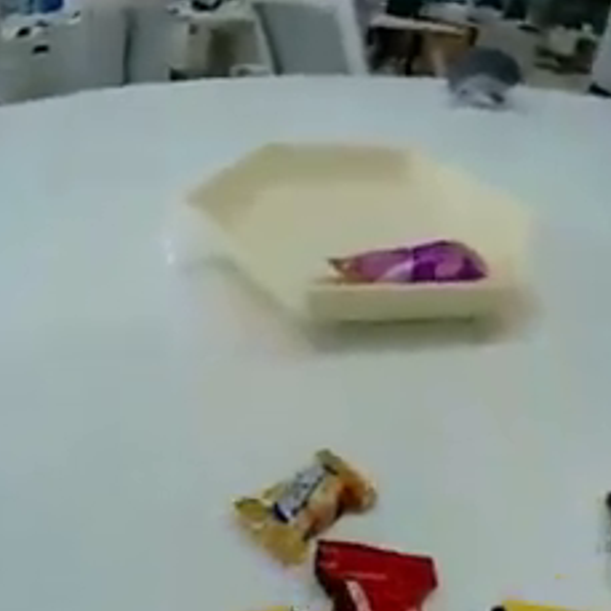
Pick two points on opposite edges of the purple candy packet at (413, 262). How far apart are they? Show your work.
Actual size ≈ 8.1 cm
Edges: (332, 266), (481, 260)
Apparent size = √((481 − 332)² + (266 − 260)²) = 149 px
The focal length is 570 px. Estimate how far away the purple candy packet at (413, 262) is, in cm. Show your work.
Depth = focal length × actual size / apparent size = 570 × 8.1 / 149 = 31.0 cm
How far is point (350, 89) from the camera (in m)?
0.79
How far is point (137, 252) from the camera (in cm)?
31.6
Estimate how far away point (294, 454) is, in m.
0.21
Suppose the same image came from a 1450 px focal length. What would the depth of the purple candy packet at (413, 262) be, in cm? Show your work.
Depth = focal length × actual size / apparent size = 1450 × 8.1 / 149 = 78.8 cm
